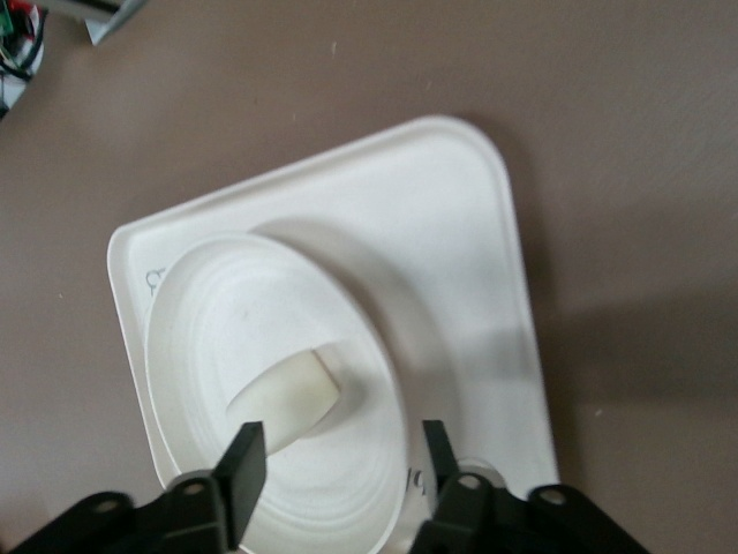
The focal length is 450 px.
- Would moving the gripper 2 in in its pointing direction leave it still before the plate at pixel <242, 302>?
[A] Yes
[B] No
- A
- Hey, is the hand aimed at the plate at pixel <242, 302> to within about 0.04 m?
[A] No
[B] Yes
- A
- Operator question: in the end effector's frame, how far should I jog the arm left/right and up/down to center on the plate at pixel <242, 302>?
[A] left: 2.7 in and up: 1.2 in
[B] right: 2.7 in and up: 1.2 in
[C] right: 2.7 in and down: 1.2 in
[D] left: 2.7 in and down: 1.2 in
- A
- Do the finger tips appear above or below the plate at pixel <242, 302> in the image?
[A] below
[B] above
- A
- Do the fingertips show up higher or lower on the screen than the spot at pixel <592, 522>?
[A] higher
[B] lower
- A
